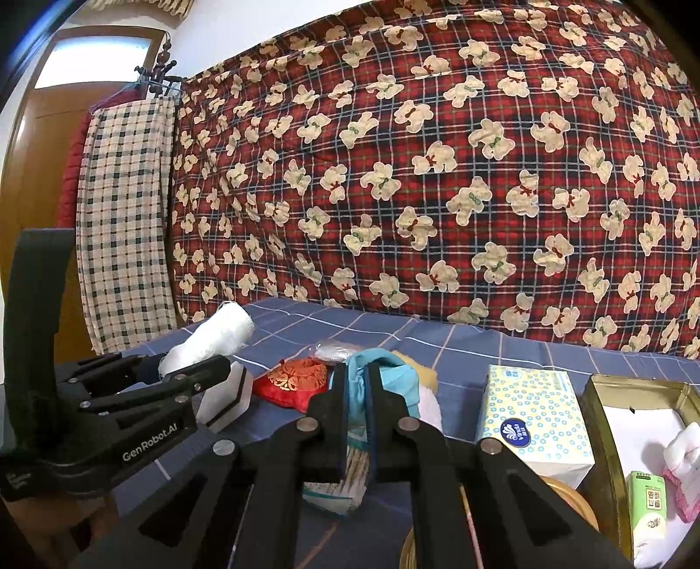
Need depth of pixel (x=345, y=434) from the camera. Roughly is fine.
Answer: 0.08 m
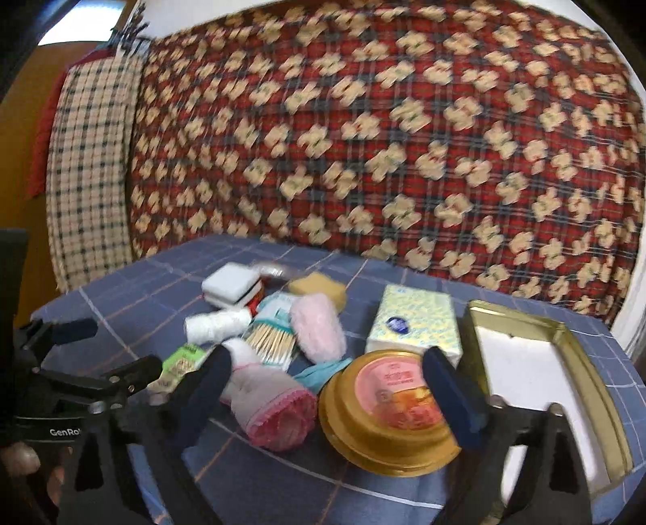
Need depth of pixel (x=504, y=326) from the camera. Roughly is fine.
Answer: 0.29 m
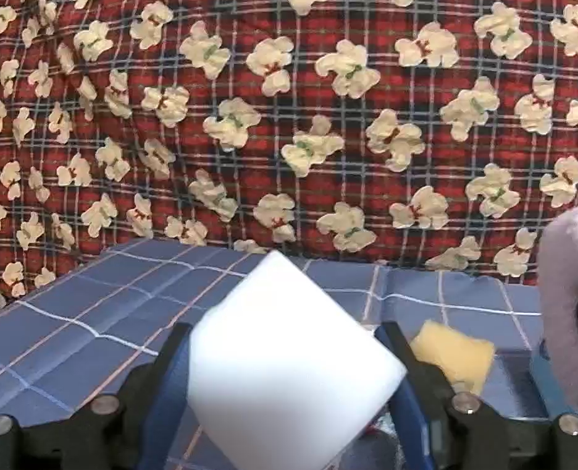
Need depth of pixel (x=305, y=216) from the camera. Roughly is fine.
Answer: 0.49 m
